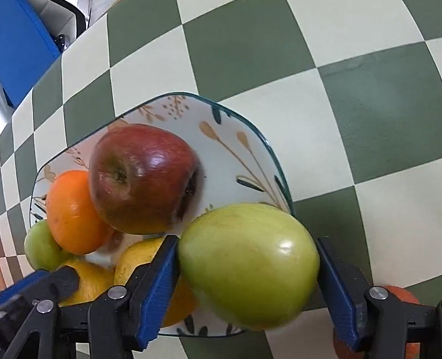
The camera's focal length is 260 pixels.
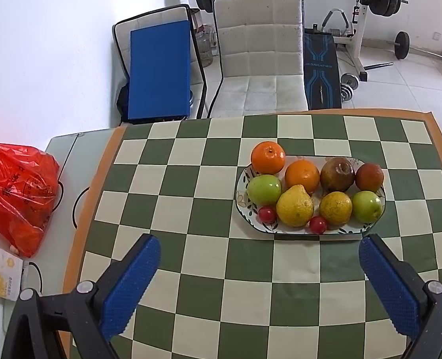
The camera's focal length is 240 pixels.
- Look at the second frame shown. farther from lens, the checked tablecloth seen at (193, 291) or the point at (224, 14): the point at (224, 14)
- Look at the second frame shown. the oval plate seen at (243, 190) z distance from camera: 44.5 cm
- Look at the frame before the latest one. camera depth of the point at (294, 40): 14.7 cm
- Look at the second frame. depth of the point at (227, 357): 32.1 cm
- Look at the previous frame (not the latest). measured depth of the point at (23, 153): 28.9 cm
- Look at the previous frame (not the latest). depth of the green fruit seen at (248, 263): 8.4 cm
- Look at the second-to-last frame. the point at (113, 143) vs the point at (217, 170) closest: the point at (113, 143)
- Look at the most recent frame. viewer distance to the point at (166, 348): 34.4 cm
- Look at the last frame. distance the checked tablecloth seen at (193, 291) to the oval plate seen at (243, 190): 20.5 cm
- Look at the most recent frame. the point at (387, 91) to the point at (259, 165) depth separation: 105.0 cm
